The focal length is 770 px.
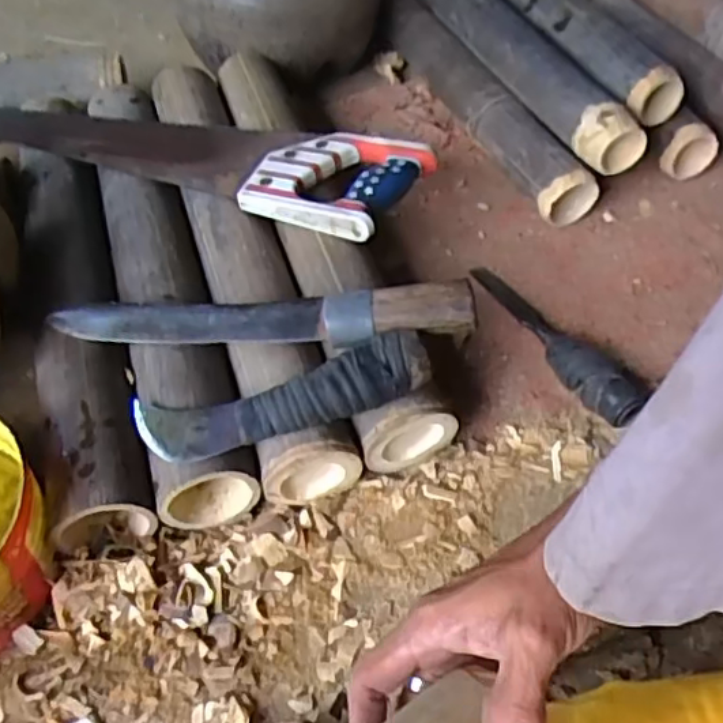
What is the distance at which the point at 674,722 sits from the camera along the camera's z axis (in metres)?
0.39

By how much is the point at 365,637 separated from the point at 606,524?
313 mm

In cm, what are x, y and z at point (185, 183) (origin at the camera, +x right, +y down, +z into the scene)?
(-15.9, -16.2, 68.6)

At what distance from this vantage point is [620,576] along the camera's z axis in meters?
0.26

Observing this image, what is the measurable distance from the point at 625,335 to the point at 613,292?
4.6 centimetres

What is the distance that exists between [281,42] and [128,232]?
321 millimetres

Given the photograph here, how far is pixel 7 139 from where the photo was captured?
2.496 ft

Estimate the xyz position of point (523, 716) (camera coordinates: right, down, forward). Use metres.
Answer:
(0.060, 0.131, 0.291)

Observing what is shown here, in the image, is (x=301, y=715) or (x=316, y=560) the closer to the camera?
(x=301, y=715)

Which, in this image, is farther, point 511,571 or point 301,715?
point 301,715

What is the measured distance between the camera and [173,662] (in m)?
0.50

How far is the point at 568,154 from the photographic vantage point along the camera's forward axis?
727 millimetres

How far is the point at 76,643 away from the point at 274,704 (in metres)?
0.14

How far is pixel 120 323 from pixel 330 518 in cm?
21.6

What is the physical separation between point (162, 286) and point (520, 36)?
445 millimetres

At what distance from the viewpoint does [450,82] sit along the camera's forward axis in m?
0.84

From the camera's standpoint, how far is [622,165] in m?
0.71

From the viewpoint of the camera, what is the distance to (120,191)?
69.7 centimetres

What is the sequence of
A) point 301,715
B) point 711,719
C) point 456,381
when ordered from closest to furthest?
point 711,719, point 301,715, point 456,381

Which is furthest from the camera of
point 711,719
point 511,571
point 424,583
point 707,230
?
point 707,230

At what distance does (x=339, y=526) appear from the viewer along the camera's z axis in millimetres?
569

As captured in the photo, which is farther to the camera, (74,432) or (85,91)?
(85,91)

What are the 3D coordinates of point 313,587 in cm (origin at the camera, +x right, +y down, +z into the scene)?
(-3.3, 15.7, 54.1)
